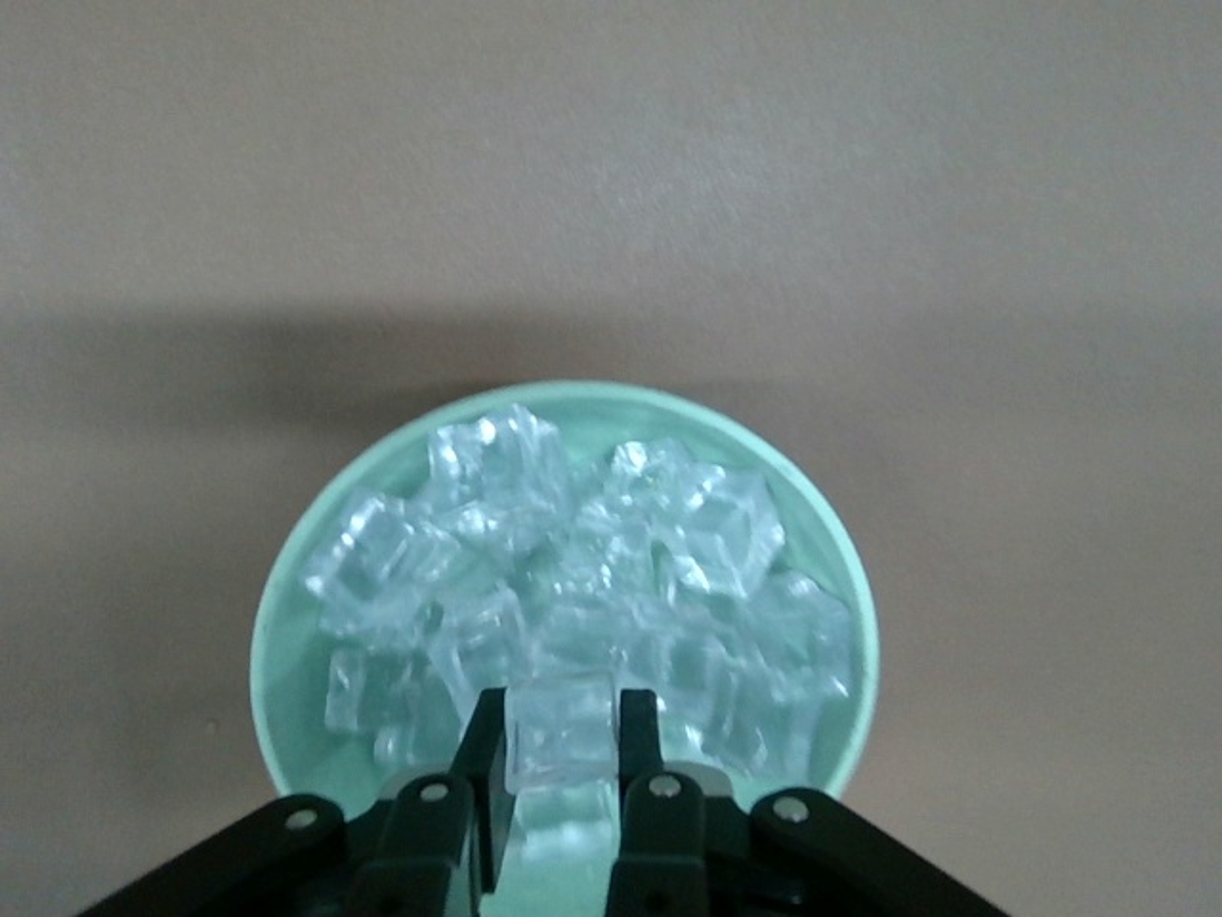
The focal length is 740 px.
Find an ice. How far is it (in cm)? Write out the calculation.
Location: (562, 715)
Endpoints: (507, 733), (616, 730)
Size in the image = √((616 - 507)² + (733 - 730)²) = 109 px
Physical size ≈ 2.1 cm
Distance from the camera = focal length · physical size / size in the image = 740 · 2.1 / 109 = 14.3 cm
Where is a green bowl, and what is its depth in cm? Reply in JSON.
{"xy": [596, 415], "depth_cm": 16.1}
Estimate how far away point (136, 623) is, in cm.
20.0
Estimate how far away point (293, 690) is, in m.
0.160
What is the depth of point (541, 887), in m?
0.181
